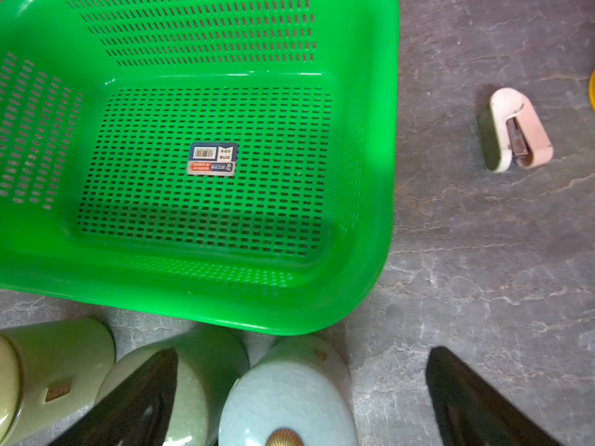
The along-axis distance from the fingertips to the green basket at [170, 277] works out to 3.6 in.
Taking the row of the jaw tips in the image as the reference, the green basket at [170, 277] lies above it.
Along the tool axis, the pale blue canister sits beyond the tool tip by 1.1 in.
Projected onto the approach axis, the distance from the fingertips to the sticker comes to 8.7 in.
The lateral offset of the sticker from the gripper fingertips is 3.7 in to the left.
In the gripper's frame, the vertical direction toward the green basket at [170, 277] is down.
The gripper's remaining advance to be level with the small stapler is 6.8 in.
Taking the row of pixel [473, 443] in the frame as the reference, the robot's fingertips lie above it.
